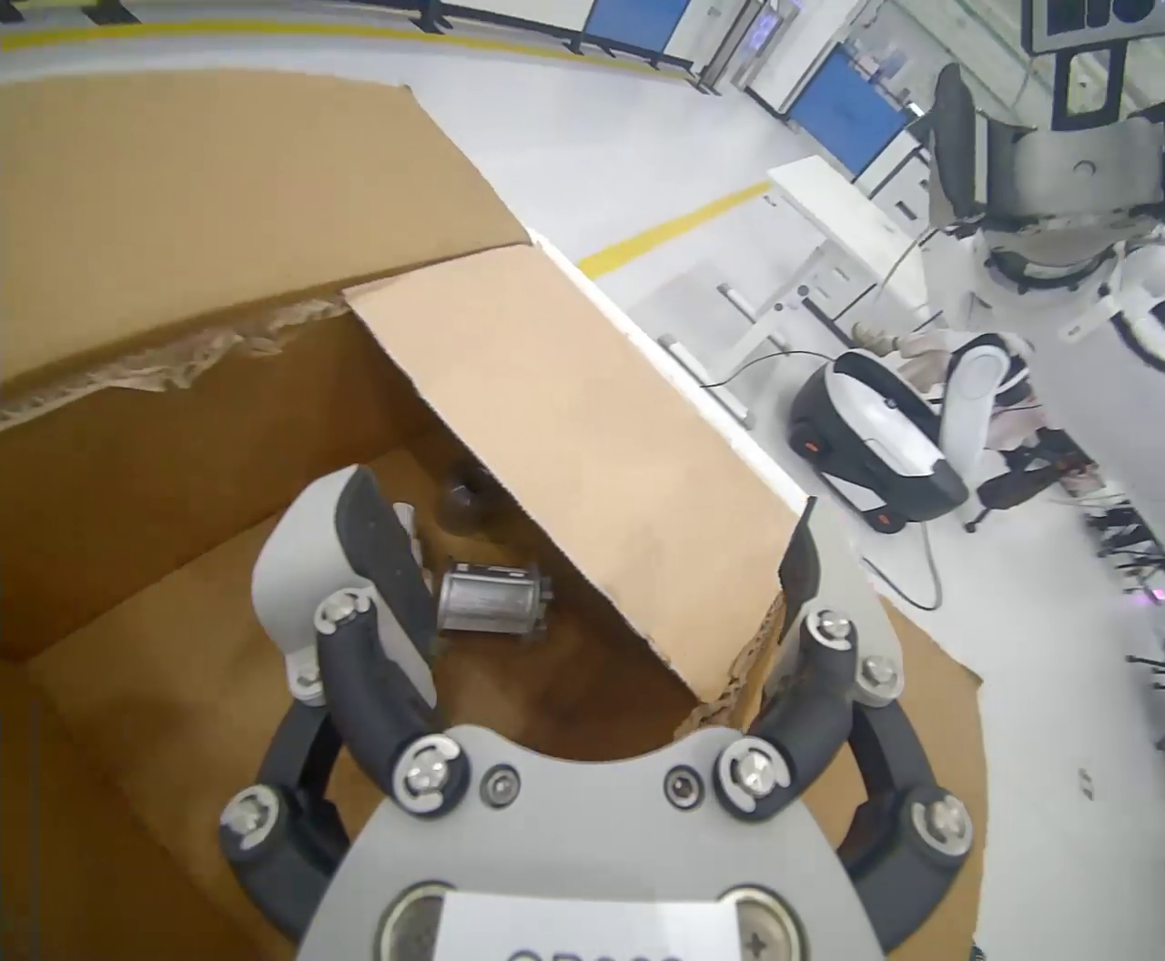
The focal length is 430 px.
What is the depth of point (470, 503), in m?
0.28
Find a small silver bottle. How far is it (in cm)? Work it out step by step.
Position in the image: (492, 602)
Edges: (492, 632), (497, 566)
Size in pixels = sqrt((497 - 492)**2 + (632 - 566)**2) = 66 px
Real size ~ 3.9 cm
Depth = focal length * real size / size in pixels = 430 * 3.9 / 66 = 25.4 cm
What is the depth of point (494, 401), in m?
0.19
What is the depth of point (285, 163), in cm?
17.2
